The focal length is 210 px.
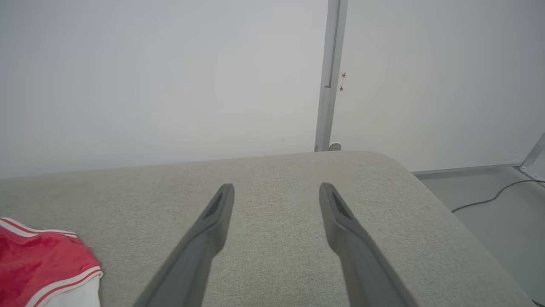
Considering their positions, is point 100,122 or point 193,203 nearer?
point 193,203

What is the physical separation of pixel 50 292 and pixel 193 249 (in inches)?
10.80

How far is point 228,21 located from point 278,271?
0.49 metres

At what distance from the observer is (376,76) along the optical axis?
0.63 metres

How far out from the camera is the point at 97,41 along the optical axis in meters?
0.45

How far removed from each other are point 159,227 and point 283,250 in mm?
178

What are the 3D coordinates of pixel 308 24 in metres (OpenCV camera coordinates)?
(0.082, -0.293, 0.476)

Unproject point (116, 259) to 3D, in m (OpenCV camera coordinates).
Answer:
(-0.193, 0.131, 0.257)

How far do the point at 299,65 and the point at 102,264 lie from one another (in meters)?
0.52

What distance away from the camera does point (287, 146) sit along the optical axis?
2.121ft

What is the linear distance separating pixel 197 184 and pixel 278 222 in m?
0.17

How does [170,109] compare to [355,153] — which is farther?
[170,109]

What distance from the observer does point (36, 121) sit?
0.53m

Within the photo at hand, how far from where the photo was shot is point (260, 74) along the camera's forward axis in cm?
52.7

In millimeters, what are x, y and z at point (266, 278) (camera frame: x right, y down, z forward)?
(-6, 140, 239)

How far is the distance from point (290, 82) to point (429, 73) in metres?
0.45

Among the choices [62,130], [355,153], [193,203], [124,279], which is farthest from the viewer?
[62,130]

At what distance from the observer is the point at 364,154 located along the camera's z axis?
0.48 m

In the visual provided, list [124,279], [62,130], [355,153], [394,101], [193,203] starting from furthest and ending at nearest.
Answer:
[394,101], [62,130], [355,153], [193,203], [124,279]

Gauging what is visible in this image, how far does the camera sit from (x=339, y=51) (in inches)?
22.69

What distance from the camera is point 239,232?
29.0 cm

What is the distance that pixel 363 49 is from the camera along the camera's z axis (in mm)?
582
